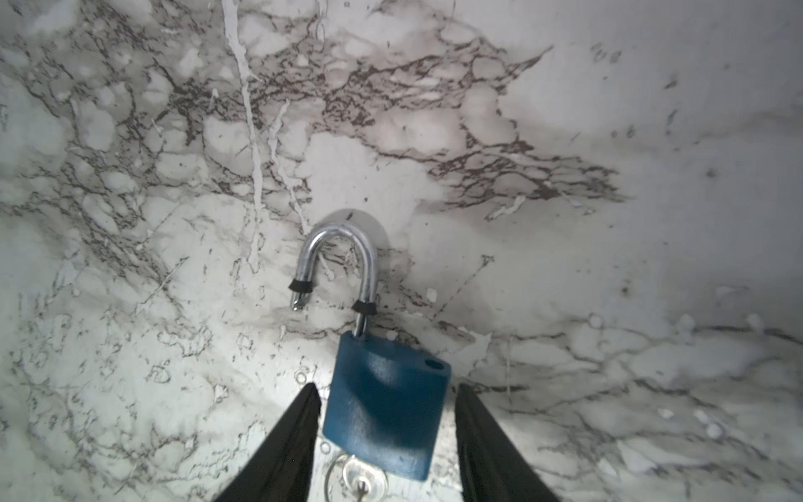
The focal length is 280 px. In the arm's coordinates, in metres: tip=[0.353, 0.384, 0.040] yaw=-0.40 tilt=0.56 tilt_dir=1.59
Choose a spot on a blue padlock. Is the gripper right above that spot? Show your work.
Blue padlock: at (386, 413)
Where the gripper would land: (391, 391)
Error right in the image ≈ -0.002 m
Error up in the image ≈ -0.008 m
Image right, in the arm's axes = (cos(yaw), sin(yaw)) = (cos(-0.40), sin(-0.40)) = (0.921, -0.389)
Image up, in the arm's axes = (-sin(yaw), cos(yaw)) = (0.389, 0.921)
Move = error right · image right + error up · image up = -0.002 · (0.921, -0.389) + (-0.008) · (0.389, 0.921) = (-0.005, -0.007) m
Target = tip + move = (0.353, 0.384) + (-0.005, -0.007) = (0.348, 0.377) m
Length of the move = √((-0.005)² + (-0.007)²) = 0.009 m
Lined up (within 0.02 m)? 0.009 < 0.02, so yes
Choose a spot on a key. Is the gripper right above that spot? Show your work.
Key: at (362, 475)
Where the gripper would land: (391, 391)
Error right in the image ≈ -0.018 m
Error up in the image ≈ -0.045 m
Image right, in the arm's axes = (cos(yaw), sin(yaw)) = (cos(-0.40), sin(-0.40)) = (0.921, -0.389)
Image up, in the arm's axes = (-sin(yaw), cos(yaw)) = (0.389, 0.921)
Move = error right · image right + error up · image up = -0.018 · (0.921, -0.389) + (-0.045) · (0.389, 0.921) = (-0.034, -0.034) m
Target = tip + move = (0.353, 0.384) + (-0.034, -0.034) = (0.319, 0.350) m
Length of the move = √((-0.034)² + (-0.034)²) = 0.048 m
Lined up (within 0.02 m)? 0.048 ≥ 0.02, so no
